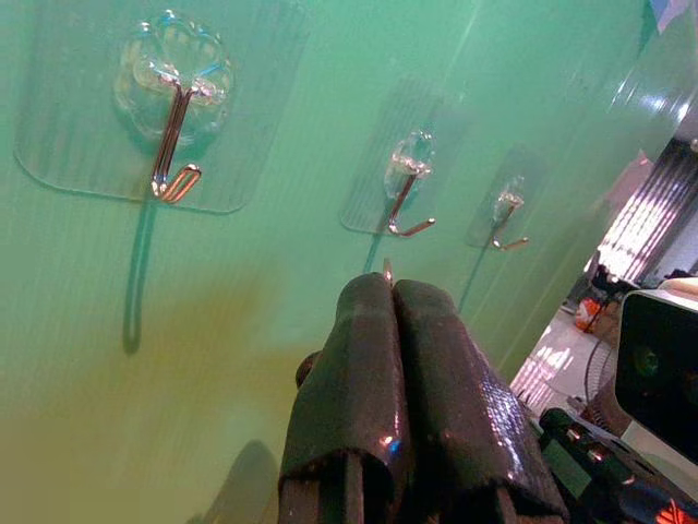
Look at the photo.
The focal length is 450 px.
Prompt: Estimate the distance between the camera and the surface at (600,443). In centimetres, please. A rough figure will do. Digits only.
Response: 12

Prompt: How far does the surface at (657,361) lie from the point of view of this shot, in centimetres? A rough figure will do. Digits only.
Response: 13

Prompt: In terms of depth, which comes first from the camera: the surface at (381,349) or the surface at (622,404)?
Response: surface at (381,349)

